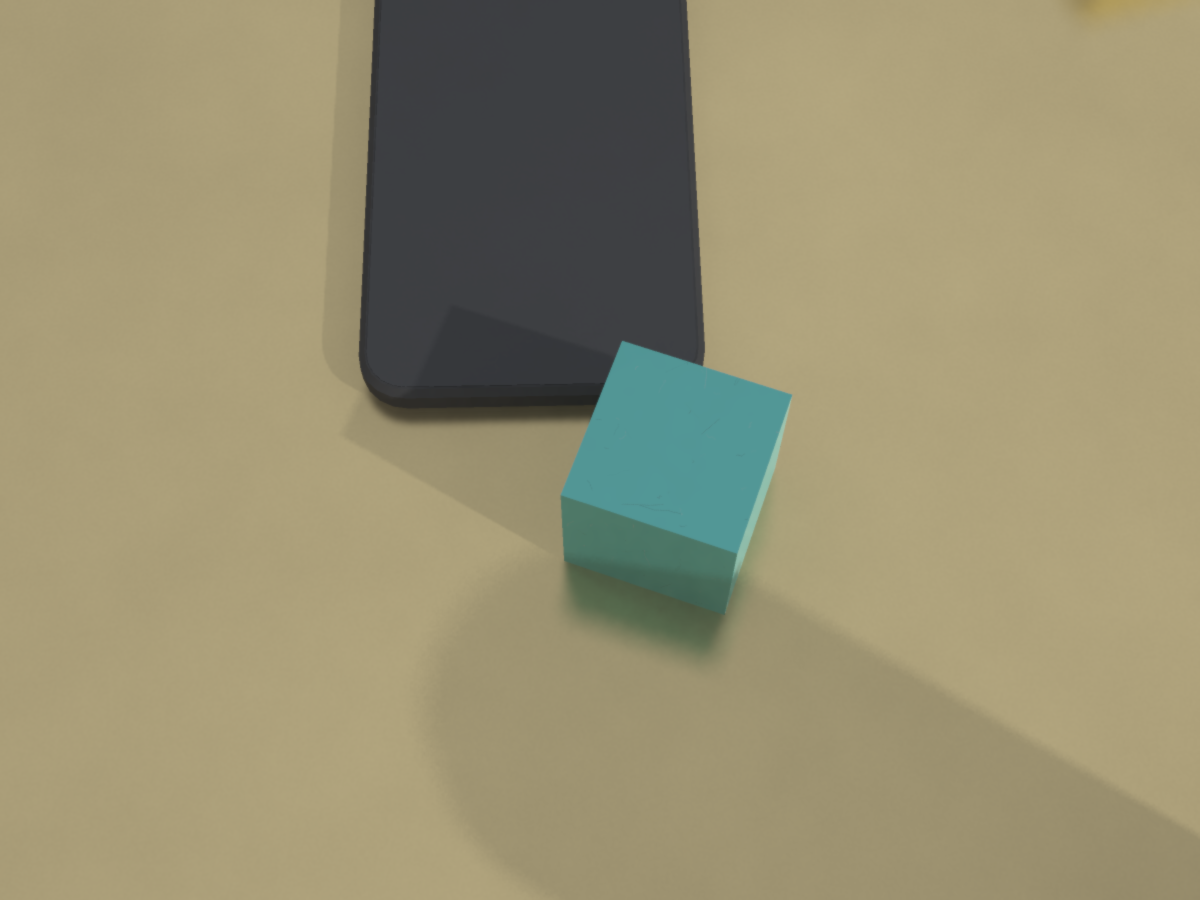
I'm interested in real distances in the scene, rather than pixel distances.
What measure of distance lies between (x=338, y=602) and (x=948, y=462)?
0.445 feet

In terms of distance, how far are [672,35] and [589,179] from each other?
0.046 m

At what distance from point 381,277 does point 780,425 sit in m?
0.102

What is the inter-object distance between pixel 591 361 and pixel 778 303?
4.8 centimetres

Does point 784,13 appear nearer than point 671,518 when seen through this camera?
No

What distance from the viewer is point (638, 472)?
32.4cm

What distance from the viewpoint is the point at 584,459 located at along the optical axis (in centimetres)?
32.5

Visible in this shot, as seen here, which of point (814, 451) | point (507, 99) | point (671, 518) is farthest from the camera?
point (507, 99)

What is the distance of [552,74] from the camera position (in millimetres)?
398

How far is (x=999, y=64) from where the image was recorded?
409mm

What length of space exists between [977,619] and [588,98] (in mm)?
152

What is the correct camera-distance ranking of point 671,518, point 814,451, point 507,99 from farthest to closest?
point 507,99 > point 814,451 > point 671,518

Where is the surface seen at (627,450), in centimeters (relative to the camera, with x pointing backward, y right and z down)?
(-32.6, 0.5, 0.0)

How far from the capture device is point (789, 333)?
37.8 centimetres

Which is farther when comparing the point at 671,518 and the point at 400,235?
the point at 400,235

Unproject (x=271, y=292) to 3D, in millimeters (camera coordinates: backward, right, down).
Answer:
(-382, -76, -36)

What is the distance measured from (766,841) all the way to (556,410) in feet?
0.342

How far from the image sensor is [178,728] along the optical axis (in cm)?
34.0

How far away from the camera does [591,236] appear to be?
1.243ft

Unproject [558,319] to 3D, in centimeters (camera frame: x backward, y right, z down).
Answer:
(-37.0, -0.9, -2.9)

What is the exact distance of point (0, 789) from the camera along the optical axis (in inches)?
13.17

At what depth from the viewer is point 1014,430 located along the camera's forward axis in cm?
36.8

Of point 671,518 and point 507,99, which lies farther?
point 507,99
